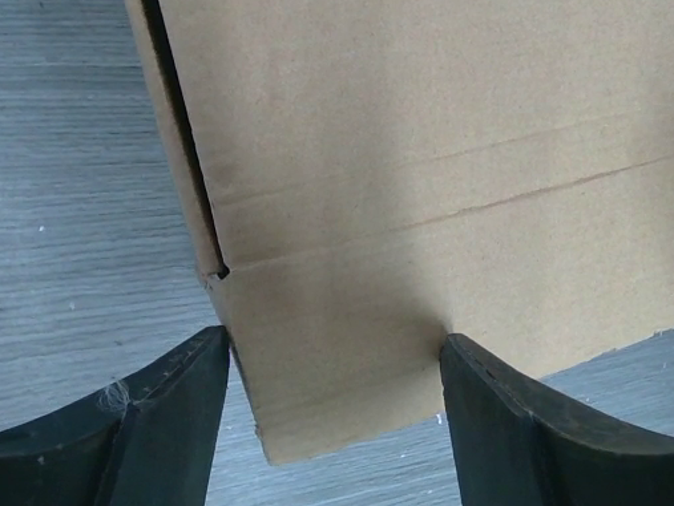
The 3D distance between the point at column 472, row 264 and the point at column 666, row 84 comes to 0.08 m.
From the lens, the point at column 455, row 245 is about 0.15 m away.
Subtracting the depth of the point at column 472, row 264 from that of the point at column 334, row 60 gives -0.02 m.
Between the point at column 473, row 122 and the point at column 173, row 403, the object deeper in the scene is the point at column 473, row 122.
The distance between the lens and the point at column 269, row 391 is 0.14 m.
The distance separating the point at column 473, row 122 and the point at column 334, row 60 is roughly 0.04 m.
